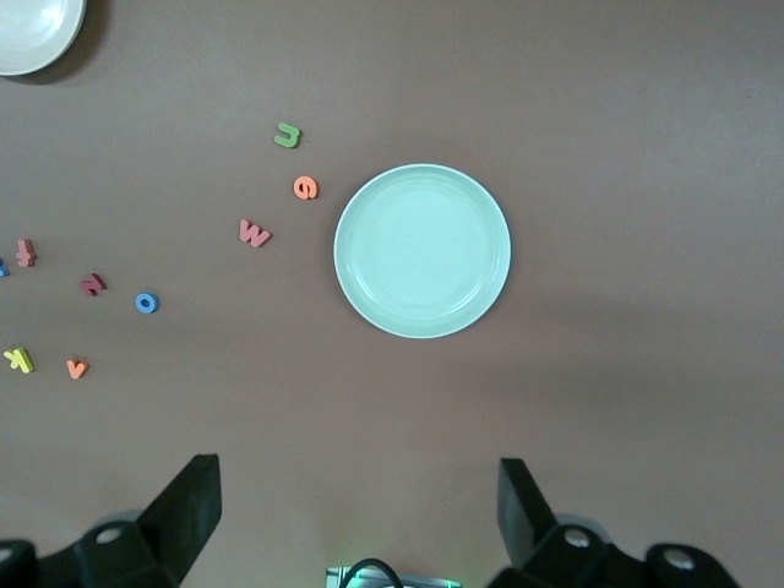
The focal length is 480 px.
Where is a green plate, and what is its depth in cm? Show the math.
Pixel: (423, 251)
Edges: (333, 251), (511, 251)
Apparent span = 511 - 333 = 178 px
Real span: about 20.0 cm
Distance from the camera = focal length * real span / apparent span = 480 * 20.0 / 178 = 53.9 cm
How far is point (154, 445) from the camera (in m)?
0.639
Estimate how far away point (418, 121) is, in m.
0.523
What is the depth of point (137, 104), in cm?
53.2
